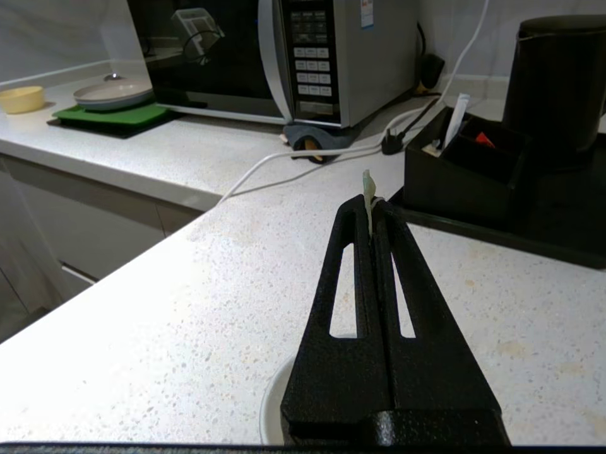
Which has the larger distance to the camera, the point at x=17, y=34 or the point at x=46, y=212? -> point at x=17, y=34
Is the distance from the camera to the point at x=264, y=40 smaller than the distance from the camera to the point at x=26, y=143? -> yes
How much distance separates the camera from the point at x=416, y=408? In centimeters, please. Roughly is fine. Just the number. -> 7
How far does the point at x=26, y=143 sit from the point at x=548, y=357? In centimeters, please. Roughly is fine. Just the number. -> 103
